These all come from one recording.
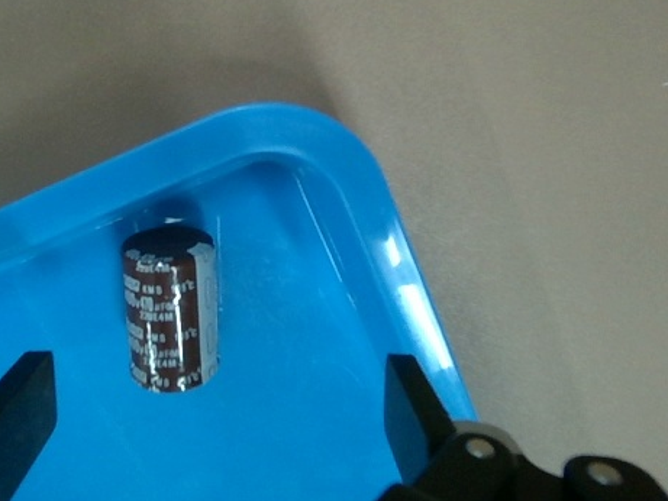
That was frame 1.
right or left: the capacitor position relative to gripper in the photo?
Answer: Left
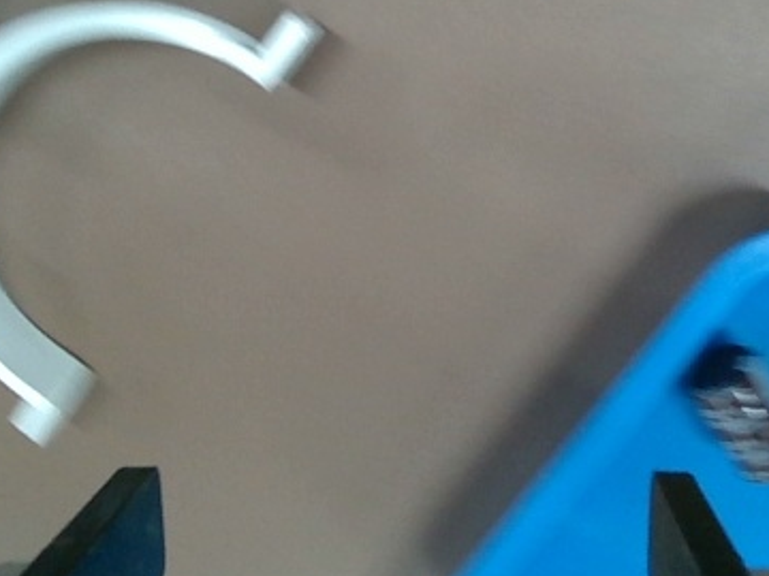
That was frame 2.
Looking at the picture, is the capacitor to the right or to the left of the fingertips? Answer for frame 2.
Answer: Right
